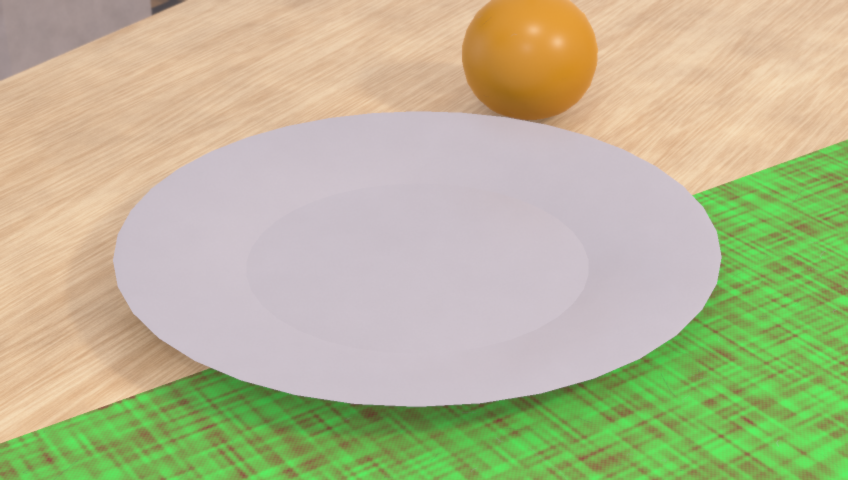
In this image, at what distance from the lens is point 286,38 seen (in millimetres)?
859

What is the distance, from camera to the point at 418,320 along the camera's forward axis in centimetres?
58.2

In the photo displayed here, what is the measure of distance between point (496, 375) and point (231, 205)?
0.176 meters

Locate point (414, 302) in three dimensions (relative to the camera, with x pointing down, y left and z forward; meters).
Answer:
(0.025, 0.004, 0.593)

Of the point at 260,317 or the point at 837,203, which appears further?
the point at 837,203

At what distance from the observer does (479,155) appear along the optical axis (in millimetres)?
697

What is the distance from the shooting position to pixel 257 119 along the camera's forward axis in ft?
2.493

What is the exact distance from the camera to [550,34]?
719mm

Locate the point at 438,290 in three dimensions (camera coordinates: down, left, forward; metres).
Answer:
(0.020, -0.006, 0.602)

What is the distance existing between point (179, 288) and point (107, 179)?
0.438ft

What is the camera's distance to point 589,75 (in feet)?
2.419

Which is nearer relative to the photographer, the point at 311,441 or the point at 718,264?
the point at 311,441

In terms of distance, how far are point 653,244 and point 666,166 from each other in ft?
0.333

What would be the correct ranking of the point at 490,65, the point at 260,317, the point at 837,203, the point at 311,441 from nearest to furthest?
the point at 311,441, the point at 260,317, the point at 837,203, the point at 490,65

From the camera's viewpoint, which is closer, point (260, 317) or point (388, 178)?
point (260, 317)

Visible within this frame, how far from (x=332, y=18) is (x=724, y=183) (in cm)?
29.3

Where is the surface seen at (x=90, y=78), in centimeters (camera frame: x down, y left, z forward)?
(-8.7, 18.0, 80.8)

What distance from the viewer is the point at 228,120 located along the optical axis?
759 mm

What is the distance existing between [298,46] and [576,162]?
0.752ft

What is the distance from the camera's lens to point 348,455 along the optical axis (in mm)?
513

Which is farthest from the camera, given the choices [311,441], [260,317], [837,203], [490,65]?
[490,65]

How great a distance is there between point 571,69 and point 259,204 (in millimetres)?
172

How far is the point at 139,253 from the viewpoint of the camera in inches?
23.86
